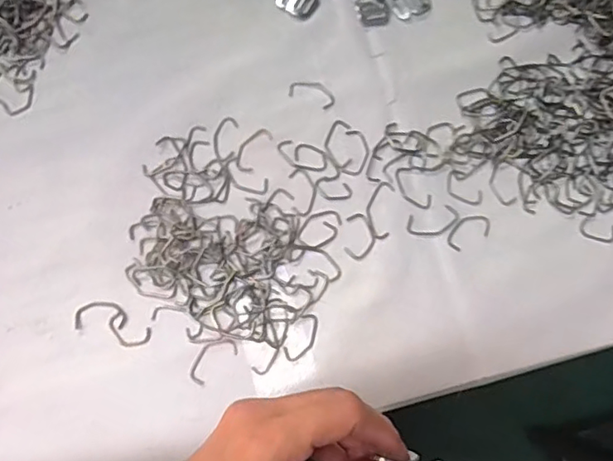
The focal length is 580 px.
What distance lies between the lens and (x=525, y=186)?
0.449 meters

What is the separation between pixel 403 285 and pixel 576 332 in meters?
0.132

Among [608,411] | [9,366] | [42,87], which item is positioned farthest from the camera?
[608,411]

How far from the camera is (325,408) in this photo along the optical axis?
0.250m

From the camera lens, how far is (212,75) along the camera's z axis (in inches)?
18.13

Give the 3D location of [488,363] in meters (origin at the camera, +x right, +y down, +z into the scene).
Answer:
(0.132, 0.097, 0.420)

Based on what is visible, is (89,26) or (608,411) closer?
(89,26)

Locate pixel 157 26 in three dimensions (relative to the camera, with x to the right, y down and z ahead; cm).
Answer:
(-12.1, -16.5, 46.8)

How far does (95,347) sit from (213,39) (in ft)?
0.841

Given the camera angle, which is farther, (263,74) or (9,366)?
(263,74)

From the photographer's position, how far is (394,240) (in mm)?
439

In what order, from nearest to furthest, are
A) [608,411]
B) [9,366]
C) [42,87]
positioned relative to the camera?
[9,366] < [42,87] < [608,411]

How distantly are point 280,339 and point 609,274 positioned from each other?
0.253m

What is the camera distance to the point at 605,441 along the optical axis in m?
1.111

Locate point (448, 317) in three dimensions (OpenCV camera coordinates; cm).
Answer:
(10.5, 6.4, 42.7)

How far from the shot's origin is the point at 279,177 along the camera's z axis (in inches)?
17.62

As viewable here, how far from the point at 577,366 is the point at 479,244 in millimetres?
832

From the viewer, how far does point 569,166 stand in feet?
1.484

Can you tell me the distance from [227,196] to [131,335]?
0.407 feet

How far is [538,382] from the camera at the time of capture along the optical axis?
1136 millimetres

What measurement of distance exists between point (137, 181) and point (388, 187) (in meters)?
0.192

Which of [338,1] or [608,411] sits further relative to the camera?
[608,411]

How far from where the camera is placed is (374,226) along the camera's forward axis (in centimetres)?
44.0
